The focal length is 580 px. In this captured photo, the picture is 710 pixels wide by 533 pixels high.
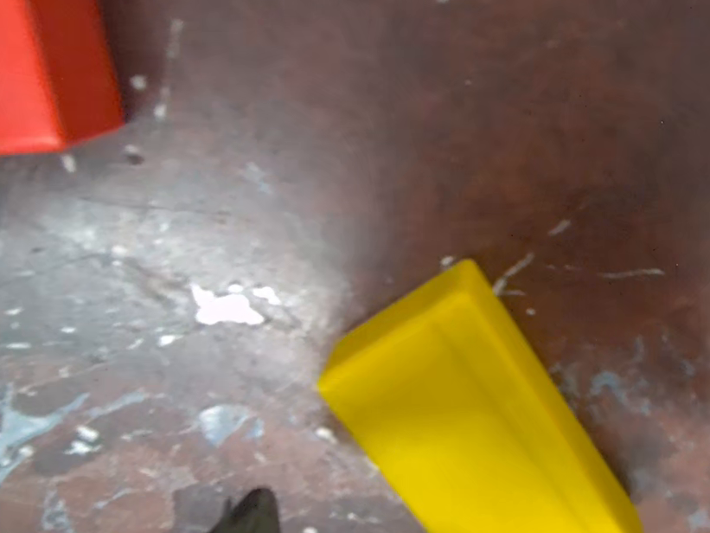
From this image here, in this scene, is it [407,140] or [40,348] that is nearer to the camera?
[407,140]

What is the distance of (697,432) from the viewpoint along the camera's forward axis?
0.102m

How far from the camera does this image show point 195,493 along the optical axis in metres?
0.134

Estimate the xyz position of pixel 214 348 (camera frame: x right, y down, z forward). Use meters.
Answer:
(-0.023, 0.013, 0.119)

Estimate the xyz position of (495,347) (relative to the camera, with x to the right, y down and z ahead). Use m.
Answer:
(0.022, 0.012, 0.090)

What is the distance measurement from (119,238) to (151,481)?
1.87 inches

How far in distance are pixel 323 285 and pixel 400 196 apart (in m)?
0.021

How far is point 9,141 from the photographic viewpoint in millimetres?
95

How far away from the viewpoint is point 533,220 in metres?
0.095

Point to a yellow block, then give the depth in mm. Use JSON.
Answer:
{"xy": [485, 448], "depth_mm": 97}

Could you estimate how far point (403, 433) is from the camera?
3.94 inches

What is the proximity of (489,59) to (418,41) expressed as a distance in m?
0.011

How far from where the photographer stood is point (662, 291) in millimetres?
93

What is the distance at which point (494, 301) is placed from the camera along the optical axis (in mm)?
96

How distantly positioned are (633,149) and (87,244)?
0.309 feet

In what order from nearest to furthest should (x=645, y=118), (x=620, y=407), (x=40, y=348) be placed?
(x=645, y=118)
(x=620, y=407)
(x=40, y=348)

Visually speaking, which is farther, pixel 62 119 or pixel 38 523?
pixel 38 523

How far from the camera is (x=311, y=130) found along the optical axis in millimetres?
99
